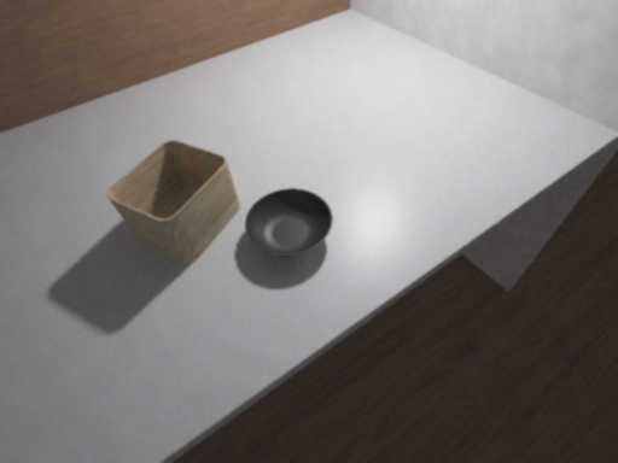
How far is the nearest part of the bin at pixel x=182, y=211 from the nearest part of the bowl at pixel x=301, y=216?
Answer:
4.9cm
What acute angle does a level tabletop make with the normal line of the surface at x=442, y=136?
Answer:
90 degrees
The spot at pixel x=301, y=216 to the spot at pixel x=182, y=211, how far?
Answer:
25.0cm
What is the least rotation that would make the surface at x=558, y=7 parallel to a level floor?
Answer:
90 degrees
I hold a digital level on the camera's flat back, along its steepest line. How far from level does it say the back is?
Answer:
39 degrees
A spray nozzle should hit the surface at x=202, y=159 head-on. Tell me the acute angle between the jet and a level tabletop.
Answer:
0 degrees
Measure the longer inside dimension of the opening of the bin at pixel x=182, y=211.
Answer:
18.2cm
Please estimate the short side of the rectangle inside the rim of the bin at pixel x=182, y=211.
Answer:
15.9cm
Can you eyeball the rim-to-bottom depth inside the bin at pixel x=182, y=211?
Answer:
12.9cm
